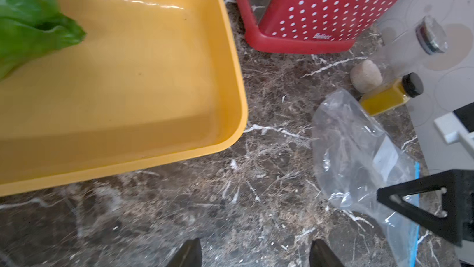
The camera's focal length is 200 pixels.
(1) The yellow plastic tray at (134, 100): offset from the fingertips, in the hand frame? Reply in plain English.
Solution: Using the gripper's own axes, the move from the fingertips to the yellow plastic tray is 151 millimeters left, 17 millimeters up and 181 millimeters forward.
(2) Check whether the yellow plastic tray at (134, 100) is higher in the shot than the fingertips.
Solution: Yes.
